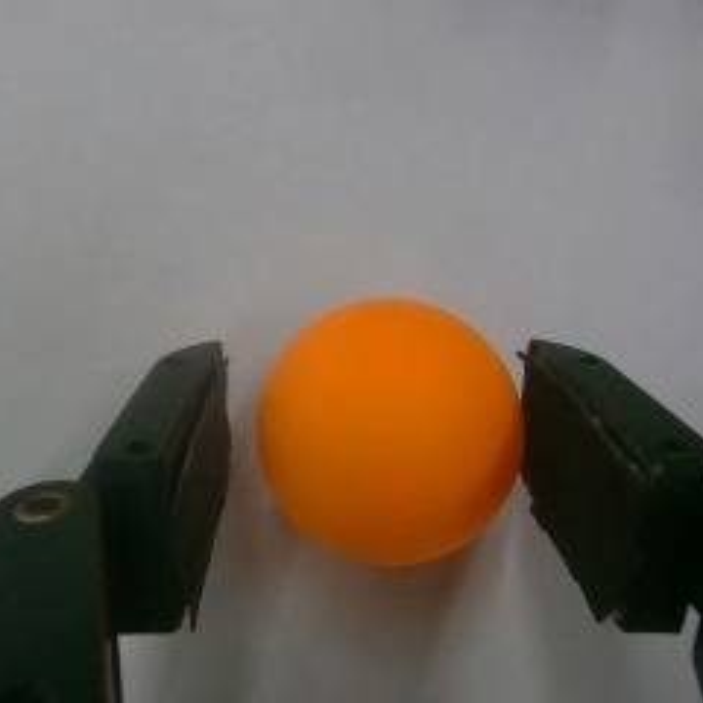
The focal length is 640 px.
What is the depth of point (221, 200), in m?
0.149
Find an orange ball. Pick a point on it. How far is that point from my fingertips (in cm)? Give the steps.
Where the fingertips would meet: at (365, 394), depth ≈ 11.4 cm
Orange ball: at (391, 408), depth ≈ 8.6 cm
Forward = object depth − fingertip depth = 8.6 − 11.4 = -2.8 cm
Right of the fingertips ≈ 0.1 cm
Down from the fingertips ≈ 0.0 cm
Distance = √(forward² + right² + down²) = √((-2.8)² + 0.1² + 0.0²) = 2.8 cm
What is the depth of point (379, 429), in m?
0.086
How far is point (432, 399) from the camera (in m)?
0.087
